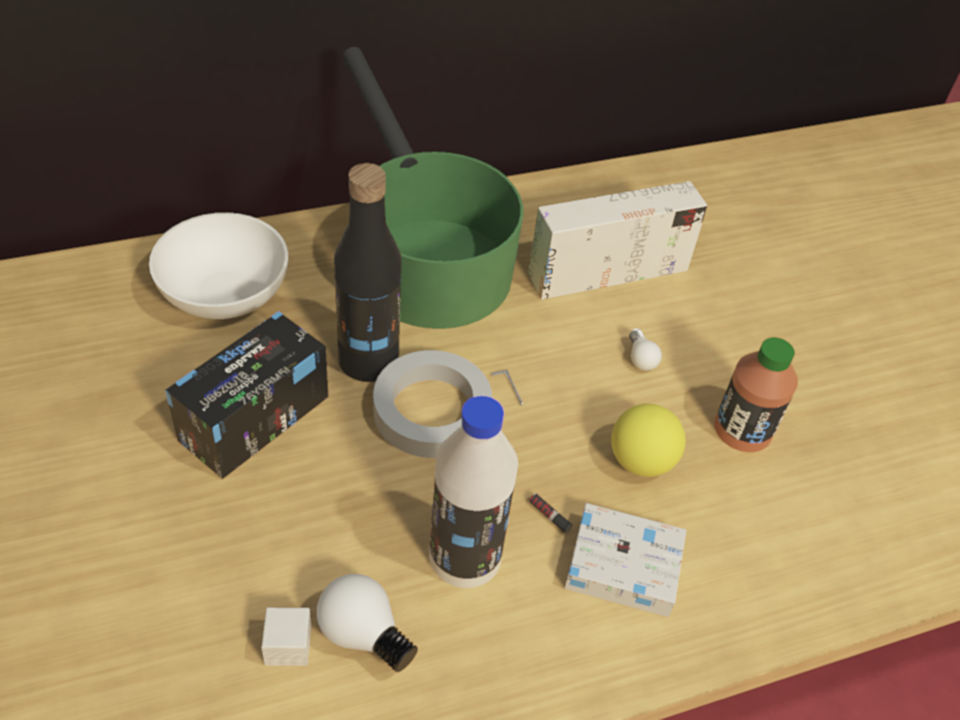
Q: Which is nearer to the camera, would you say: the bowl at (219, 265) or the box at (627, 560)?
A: the box
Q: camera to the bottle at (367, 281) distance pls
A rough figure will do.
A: 91 centimetres
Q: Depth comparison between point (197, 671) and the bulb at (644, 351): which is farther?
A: the bulb at (644, 351)
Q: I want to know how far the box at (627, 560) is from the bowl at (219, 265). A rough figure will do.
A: 53 centimetres
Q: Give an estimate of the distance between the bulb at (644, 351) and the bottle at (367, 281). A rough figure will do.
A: 29 centimetres
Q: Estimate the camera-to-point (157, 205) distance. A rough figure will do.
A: 133 centimetres
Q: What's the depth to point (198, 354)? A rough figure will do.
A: 102 centimetres
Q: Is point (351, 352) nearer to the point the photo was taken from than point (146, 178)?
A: yes
